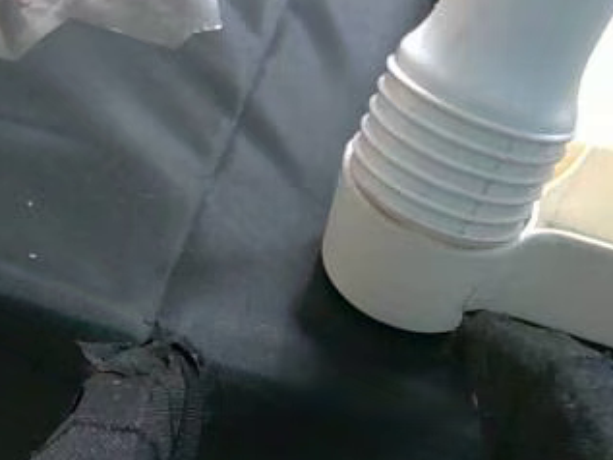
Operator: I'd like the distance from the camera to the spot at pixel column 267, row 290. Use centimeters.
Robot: about 23 centimeters
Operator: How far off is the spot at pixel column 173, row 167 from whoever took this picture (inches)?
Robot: about 10 inches
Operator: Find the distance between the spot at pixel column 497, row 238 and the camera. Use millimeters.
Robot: about 202 millimeters
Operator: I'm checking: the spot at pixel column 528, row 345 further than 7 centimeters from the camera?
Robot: yes
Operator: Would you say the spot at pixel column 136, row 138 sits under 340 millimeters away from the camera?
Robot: yes
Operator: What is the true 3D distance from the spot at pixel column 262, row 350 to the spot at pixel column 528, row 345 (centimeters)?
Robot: about 14 centimeters
